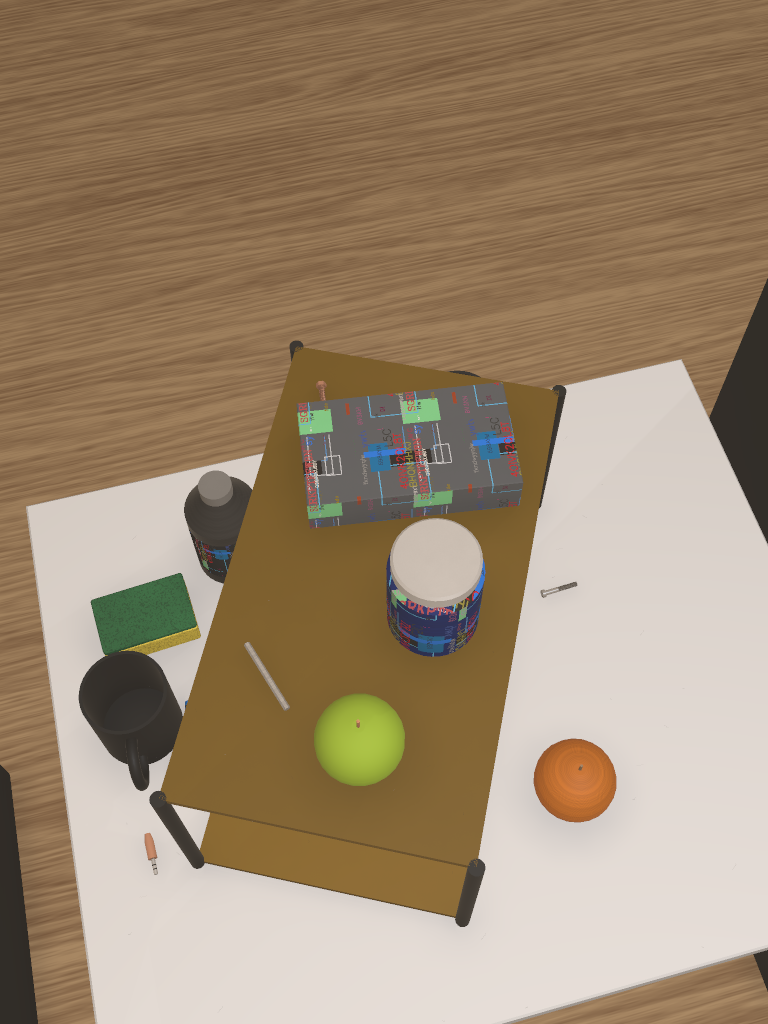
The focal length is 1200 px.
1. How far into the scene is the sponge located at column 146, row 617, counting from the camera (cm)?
~112.3 cm
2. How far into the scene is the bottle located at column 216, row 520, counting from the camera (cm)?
~108.5 cm
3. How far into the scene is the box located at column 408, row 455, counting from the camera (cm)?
~96.3 cm
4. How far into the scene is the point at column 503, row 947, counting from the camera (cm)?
~101.2 cm
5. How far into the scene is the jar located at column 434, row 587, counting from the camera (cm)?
~83.5 cm
